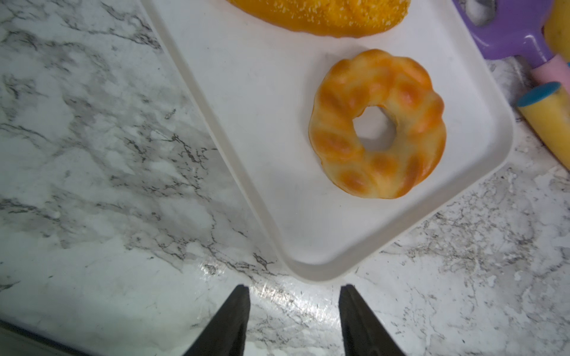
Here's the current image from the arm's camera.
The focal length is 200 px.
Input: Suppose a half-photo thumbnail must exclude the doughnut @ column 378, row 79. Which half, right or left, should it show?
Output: left
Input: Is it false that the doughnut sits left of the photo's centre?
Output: yes
